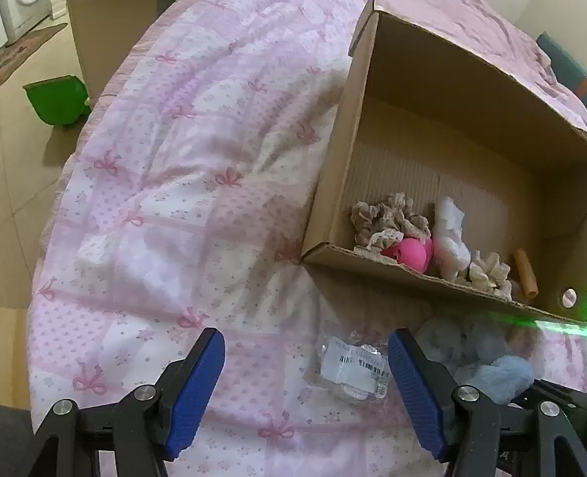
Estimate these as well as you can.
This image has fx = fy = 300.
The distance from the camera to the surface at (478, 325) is 20.8 centimeters.
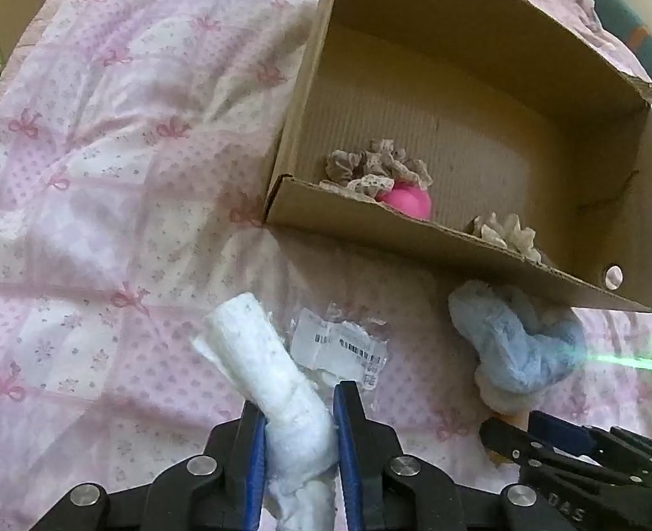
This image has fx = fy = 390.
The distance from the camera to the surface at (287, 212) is 19.9 centimeters.
